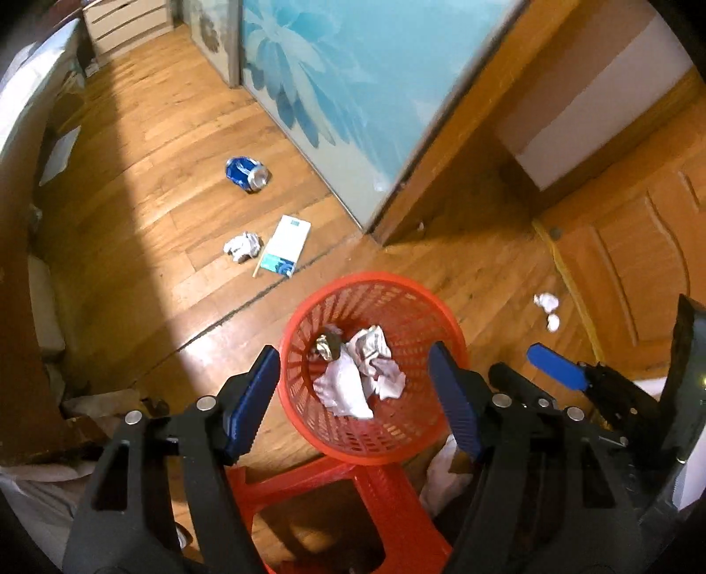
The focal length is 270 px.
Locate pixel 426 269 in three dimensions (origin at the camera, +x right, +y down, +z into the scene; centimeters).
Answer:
(21.0, -4.2, 76.2)

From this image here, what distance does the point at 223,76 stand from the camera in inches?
29.83

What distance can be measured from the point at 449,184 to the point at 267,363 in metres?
0.581

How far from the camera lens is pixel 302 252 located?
2.276ft

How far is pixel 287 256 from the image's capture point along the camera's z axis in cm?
68.1

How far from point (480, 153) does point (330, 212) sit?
0.426 metres

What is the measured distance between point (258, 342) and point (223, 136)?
0.661 meters

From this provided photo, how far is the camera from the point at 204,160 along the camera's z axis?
689 millimetres

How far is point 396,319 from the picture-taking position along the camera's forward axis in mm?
561

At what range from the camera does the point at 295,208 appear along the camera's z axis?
0.719 metres

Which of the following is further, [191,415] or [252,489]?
[252,489]

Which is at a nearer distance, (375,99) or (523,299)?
(375,99)

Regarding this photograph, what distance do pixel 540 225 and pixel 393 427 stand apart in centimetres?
95.9

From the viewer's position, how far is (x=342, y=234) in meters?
0.731

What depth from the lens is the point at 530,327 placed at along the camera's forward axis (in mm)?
806

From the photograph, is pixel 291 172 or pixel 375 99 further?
pixel 291 172

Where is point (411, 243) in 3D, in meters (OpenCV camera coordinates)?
(0.172, -0.118, 0.773)
